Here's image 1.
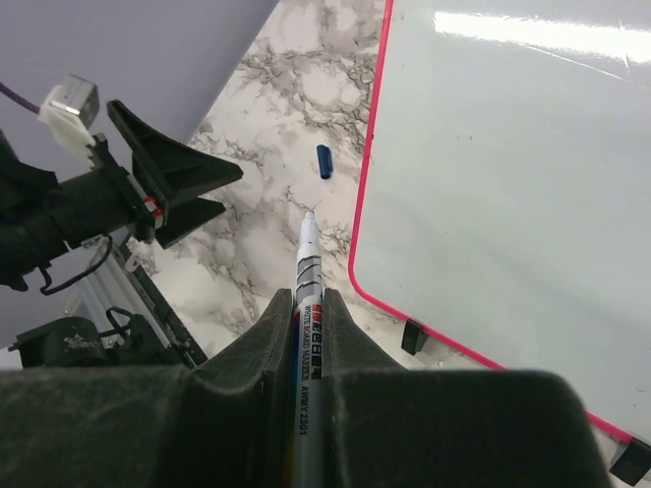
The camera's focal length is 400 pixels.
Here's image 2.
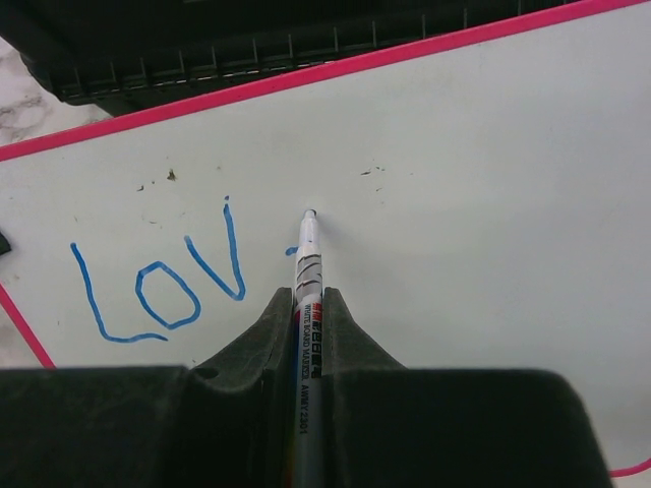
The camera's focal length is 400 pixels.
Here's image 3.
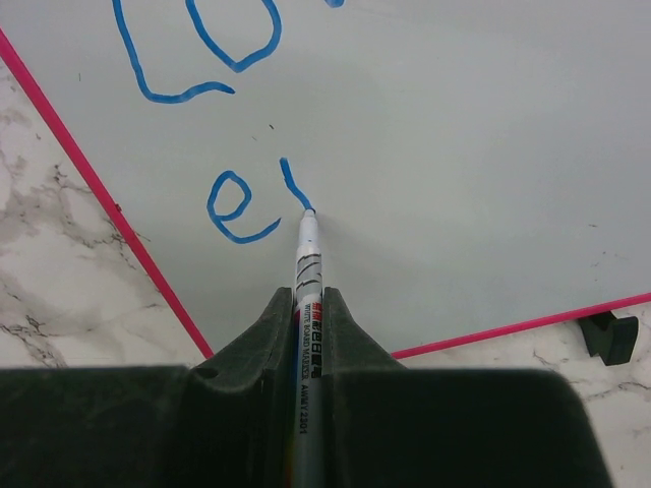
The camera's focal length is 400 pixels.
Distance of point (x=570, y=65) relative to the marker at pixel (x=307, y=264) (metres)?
0.130
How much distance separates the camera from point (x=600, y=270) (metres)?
0.207
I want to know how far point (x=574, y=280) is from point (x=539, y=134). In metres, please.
0.088
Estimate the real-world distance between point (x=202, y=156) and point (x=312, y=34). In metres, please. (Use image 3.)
0.066
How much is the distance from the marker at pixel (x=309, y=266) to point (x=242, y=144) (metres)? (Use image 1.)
0.449
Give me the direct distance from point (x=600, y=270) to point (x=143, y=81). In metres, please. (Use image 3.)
0.234
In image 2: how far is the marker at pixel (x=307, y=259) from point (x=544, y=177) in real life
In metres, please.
0.111
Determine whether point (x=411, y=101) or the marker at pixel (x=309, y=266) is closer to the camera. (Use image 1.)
marker at pixel (x=309, y=266)
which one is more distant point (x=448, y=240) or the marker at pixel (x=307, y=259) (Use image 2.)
point (x=448, y=240)
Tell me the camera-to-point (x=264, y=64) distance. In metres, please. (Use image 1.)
0.585
